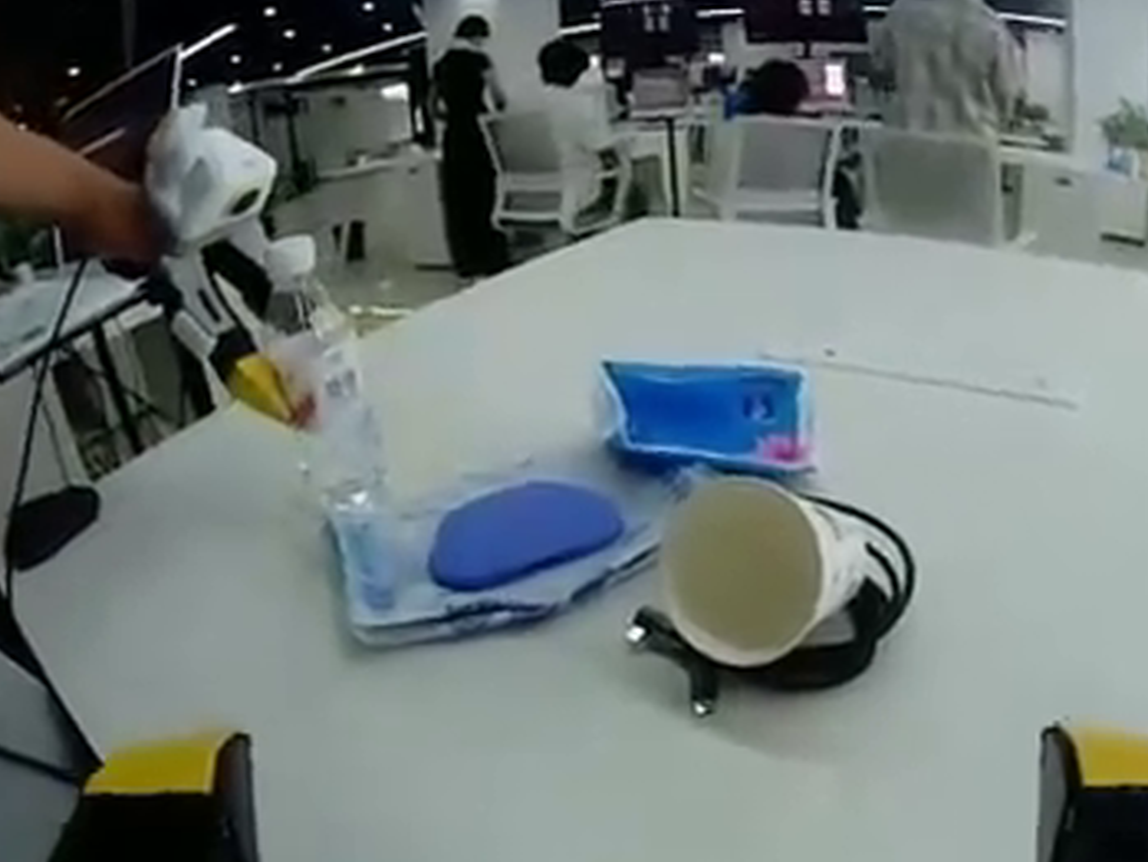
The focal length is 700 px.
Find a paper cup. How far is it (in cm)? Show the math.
Pixel: (758, 564)
Edge pixels: (667, 537), (835, 613)
Size in the image = sqrt((835 - 667)^2 + (613 - 537)^2) = 184 px
Physical size: about 7.4 cm
Depth = focal length * physical size / size in the image = 700 * 7.4 / 184 = 28.2 cm
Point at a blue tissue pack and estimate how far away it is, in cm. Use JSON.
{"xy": [679, 416], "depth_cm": 44.1}
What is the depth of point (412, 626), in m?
0.32
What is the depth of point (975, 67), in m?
2.10
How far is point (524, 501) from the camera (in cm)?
40.4
